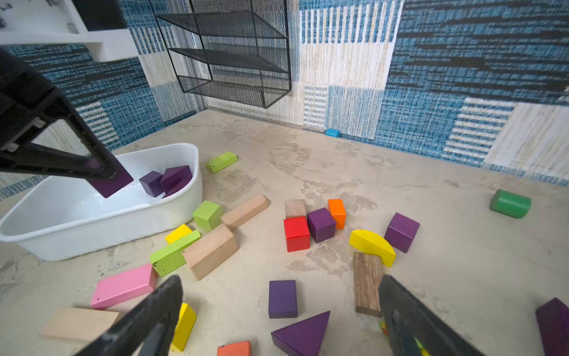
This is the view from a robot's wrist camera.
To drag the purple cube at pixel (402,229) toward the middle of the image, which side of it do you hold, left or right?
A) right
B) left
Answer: B) left
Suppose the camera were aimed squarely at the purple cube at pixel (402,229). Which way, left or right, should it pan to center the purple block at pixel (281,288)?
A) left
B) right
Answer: A) left
